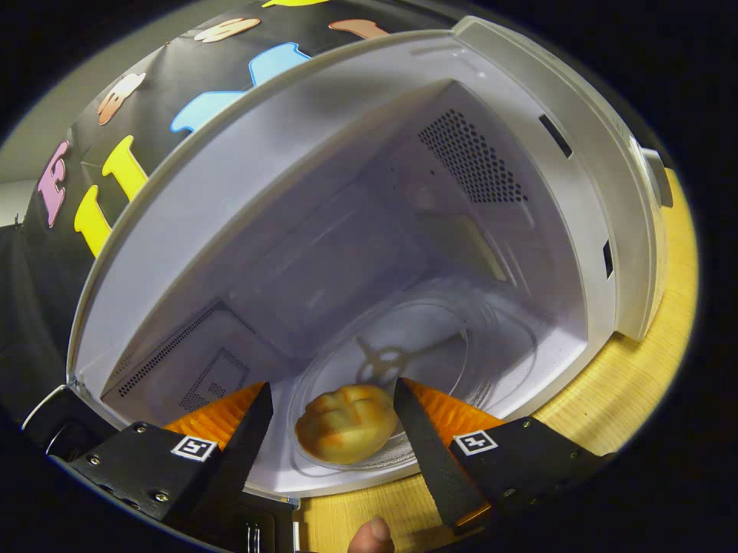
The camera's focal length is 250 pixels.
> Estimate the camera's range to the surface at (134,178). Report lengths in m.
0.28 m
> Estimate how far from the lens the surface at (157,155) is. Report lengths in m.
0.28 m
> How far from the camera would you say the surface at (526,408) is? Report lengths in m.
0.11 m
> Tell me how far into the scene the surface at (523,361) sits, measured from the camera. Report lengths in m.
0.14 m
> How far away from the viewer does the surface at (503,370) sit? Report lengths in m.
0.14 m
> How far into the scene is the surface at (353,474), counting from the camera? Report lengths in m.
0.13 m
> I want to know how far the surface at (330,475) is from the camera. Report lengths in m.
0.13 m
